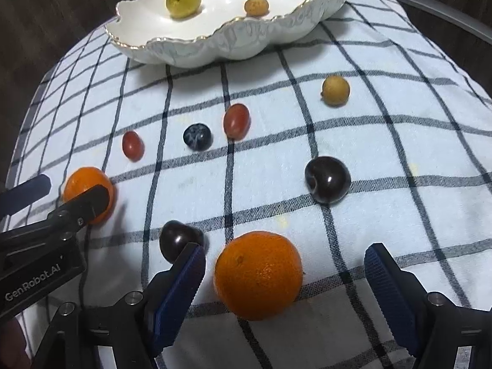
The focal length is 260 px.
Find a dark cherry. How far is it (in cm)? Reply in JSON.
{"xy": [326, 174], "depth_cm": 14.6}
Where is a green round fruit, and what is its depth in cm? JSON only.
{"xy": [182, 3], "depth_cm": 25.2}
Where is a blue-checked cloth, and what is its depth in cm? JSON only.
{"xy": [442, 174], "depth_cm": 15.8}
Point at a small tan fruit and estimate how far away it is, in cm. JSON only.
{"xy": [335, 93], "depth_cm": 18.3}
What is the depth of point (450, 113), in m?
0.18
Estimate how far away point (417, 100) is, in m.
0.19
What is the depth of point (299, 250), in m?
0.15
